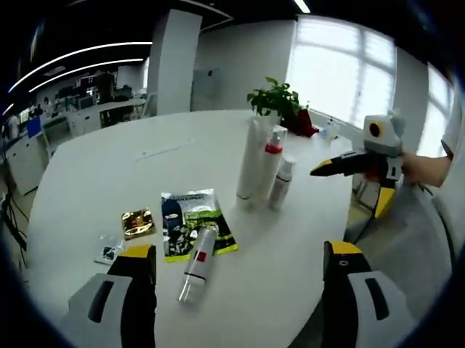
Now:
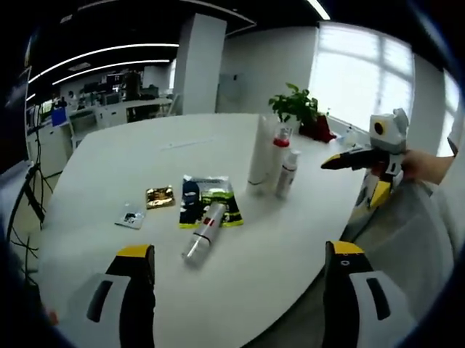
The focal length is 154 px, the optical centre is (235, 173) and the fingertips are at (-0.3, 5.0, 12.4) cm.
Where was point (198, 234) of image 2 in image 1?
[189, 273]
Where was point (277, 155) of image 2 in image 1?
[270, 164]
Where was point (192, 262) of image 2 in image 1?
[188, 303]
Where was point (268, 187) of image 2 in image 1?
[259, 198]
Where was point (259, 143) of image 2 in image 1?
[250, 151]
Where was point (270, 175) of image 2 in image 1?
[262, 186]
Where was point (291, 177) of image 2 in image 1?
[286, 188]
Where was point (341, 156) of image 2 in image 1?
[332, 162]
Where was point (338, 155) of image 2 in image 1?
[329, 160]
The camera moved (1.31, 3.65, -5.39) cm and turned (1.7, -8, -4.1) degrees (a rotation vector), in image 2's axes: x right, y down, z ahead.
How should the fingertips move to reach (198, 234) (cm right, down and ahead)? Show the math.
Match in image 1: (189, 273)
Lens distortion: too large to triangulate
Depth ≈ 21.7 cm
Right of the camera ≈ -5.7 cm
Down from the camera ≈ 9.1 cm
From the fingertips = (right, down, depth) − fingertips = (-5.7, 9.1, 21.7) − (-0.3, 5.0, 12.4) = (-5.4, 4.1, 9.3) cm
Between the fingers? no
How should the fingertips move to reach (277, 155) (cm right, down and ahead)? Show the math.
Match in image 1: (270, 164)
Lens distortion: too large to triangulate
Depth ≈ 33.5 cm
Right of the camera ≈ 9.4 cm
Down from the camera ≈ -4.1 cm
From the fingertips = (right, down, depth) − fingertips = (9.4, -4.1, 33.5) − (-0.3, 5.0, 12.4) = (9.7, -9.1, 21.1) cm
Between the fingers? no
